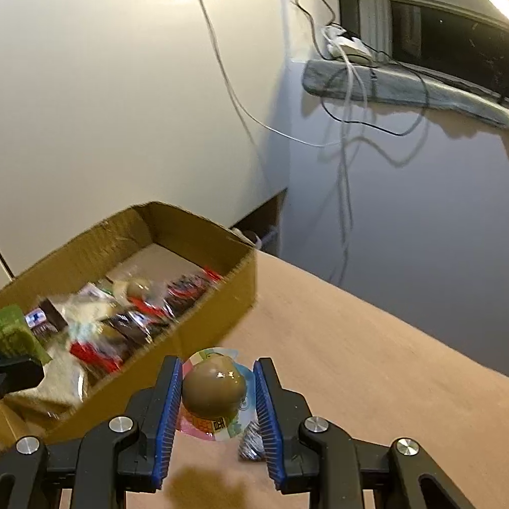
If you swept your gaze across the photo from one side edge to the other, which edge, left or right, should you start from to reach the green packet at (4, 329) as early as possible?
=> Left.
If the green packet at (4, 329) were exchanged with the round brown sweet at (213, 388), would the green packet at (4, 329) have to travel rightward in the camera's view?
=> Yes.
